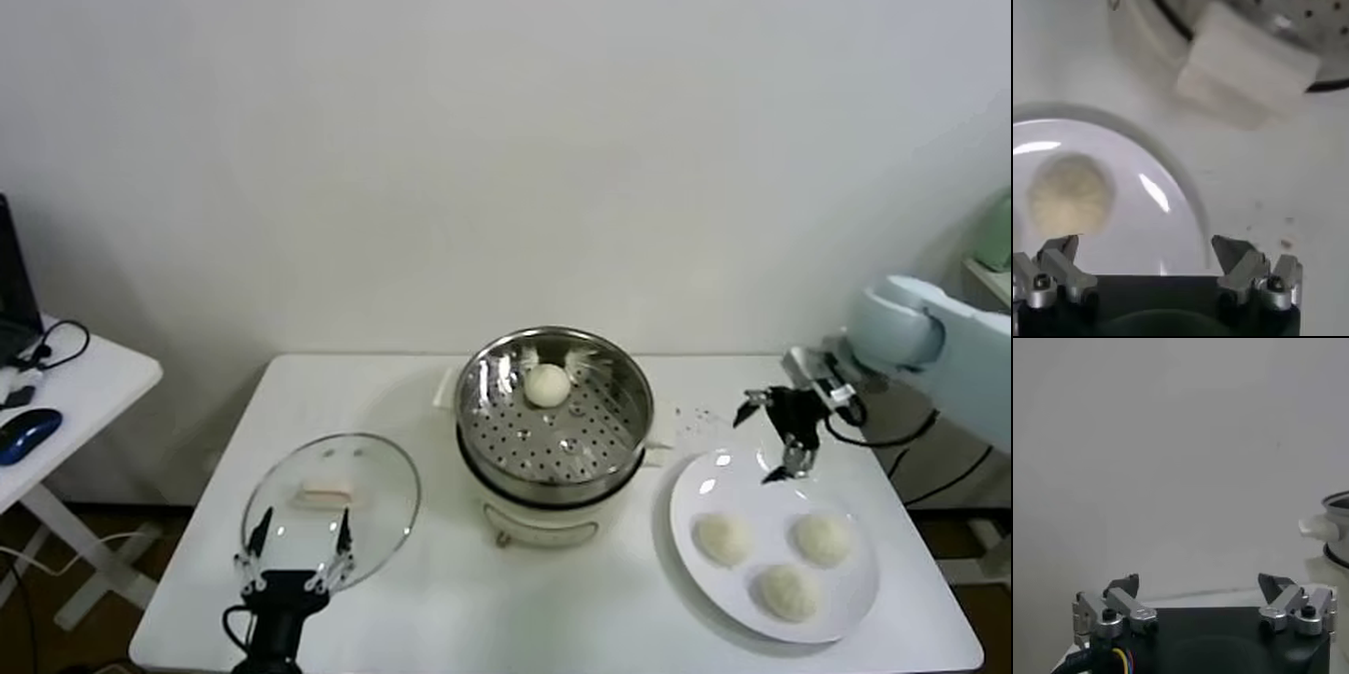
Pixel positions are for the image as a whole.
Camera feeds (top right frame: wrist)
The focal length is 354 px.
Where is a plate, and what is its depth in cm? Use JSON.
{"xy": [1137, 228], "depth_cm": 38.6}
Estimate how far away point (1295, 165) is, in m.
0.435
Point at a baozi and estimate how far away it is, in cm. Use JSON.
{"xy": [1068, 193], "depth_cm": 37.8}
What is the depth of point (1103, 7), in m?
0.416
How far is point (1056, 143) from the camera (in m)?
0.372
